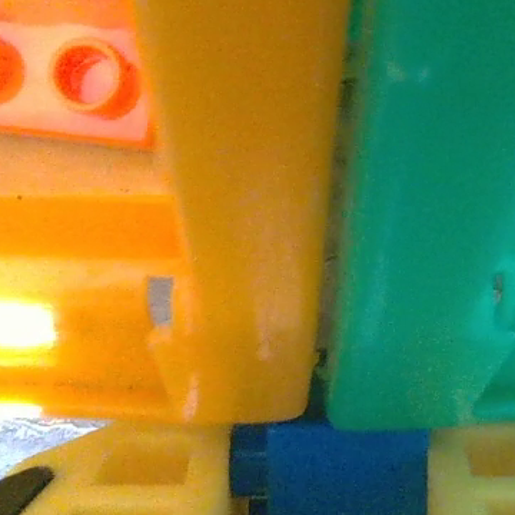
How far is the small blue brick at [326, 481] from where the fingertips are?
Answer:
Around 2.9 cm
